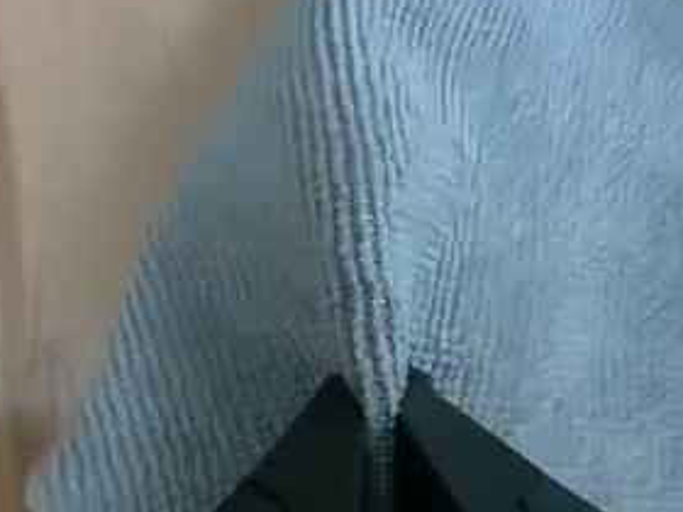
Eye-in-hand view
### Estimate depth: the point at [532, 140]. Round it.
0.14 m.

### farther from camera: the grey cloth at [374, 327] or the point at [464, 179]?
It's the point at [464, 179].

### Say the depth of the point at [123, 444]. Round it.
It's roughly 0.11 m from the lens.

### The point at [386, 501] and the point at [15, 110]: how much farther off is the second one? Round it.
My estimate is 0.04 m.

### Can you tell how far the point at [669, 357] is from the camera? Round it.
Close to 0.14 m.

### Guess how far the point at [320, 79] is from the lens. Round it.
Somewhere near 0.12 m.

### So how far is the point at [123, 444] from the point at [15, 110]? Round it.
About 0.06 m, straight-line.

